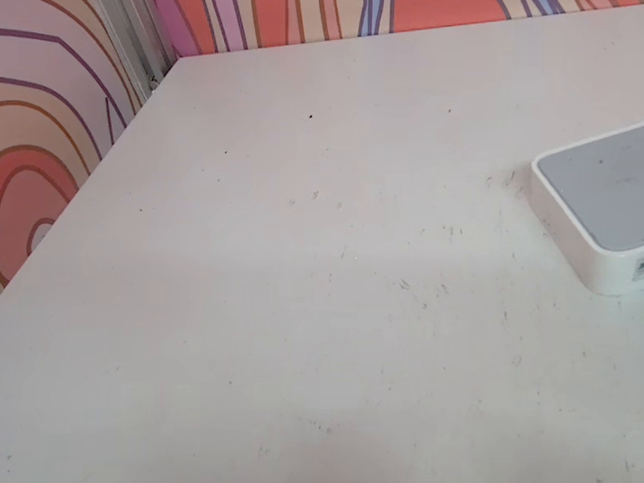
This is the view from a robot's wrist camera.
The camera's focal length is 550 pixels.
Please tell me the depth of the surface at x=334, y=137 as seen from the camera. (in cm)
Maybe 34.9cm.
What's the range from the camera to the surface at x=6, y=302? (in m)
Roughly 0.310m.
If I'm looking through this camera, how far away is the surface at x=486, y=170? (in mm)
Roughly 292mm from the viewpoint.
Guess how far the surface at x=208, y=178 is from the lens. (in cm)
Around 34.9cm.
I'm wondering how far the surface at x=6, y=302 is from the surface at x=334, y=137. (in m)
My estimate is 0.210m.
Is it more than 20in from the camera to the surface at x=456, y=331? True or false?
false
